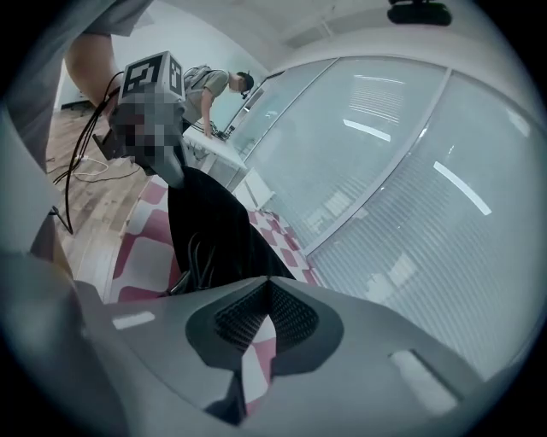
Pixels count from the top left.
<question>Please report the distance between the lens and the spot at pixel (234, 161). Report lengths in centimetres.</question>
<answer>104.2 cm</answer>
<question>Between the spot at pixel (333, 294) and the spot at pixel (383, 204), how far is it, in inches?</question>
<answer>21.2 in</answer>
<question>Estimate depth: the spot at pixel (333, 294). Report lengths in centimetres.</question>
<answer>7.0 cm</answer>
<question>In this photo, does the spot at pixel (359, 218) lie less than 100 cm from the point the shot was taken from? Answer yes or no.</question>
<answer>yes</answer>
